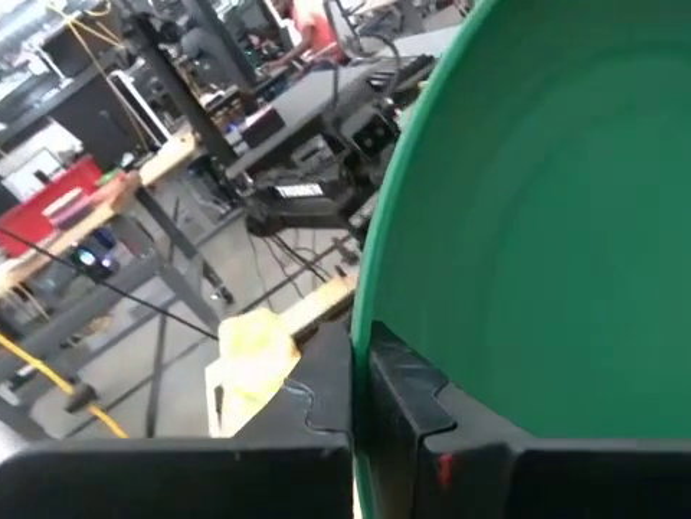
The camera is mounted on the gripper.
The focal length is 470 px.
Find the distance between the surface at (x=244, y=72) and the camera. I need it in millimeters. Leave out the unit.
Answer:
1011
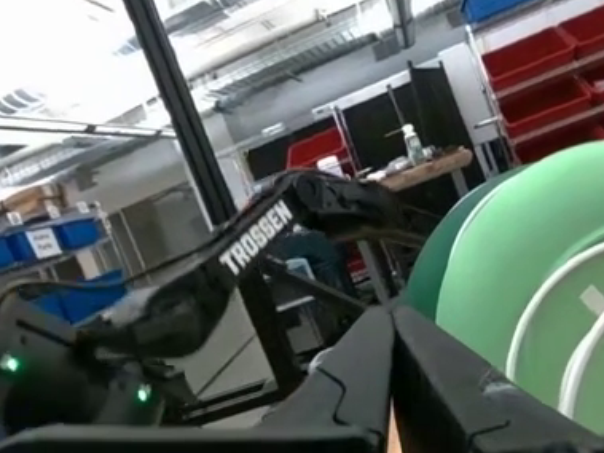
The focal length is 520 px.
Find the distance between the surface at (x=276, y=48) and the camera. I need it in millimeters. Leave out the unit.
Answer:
5024
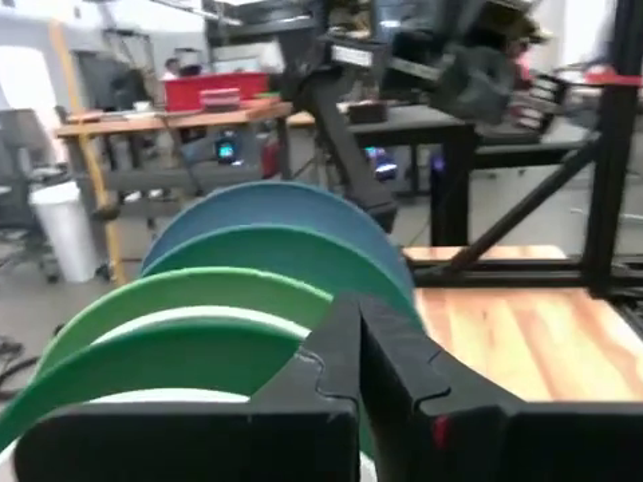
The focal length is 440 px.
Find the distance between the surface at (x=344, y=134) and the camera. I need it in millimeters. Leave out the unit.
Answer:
748
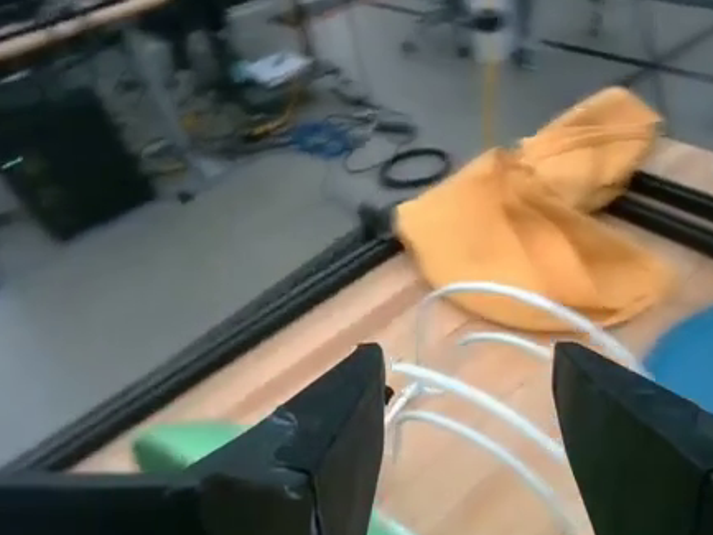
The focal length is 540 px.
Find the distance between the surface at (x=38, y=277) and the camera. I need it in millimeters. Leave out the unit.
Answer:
2269
